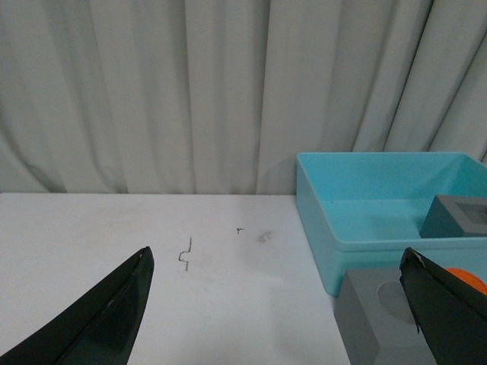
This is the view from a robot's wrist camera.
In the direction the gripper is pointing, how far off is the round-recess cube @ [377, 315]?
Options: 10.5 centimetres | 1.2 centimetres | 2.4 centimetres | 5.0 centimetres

10.5 centimetres

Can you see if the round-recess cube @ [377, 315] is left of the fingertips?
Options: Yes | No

No

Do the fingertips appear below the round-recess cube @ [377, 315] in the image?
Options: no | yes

no

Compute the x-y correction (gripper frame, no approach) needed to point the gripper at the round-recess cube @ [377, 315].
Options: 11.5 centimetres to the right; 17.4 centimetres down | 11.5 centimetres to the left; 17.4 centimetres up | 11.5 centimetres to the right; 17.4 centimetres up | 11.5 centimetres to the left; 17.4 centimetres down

11.5 centimetres to the right; 17.4 centimetres down

